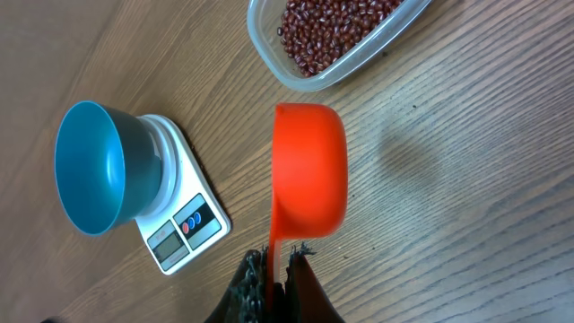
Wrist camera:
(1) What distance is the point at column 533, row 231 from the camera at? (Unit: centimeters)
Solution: 22.3 cm
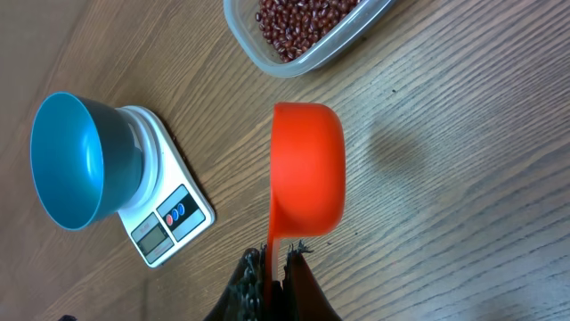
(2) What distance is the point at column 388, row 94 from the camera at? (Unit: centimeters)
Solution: 26.5 cm
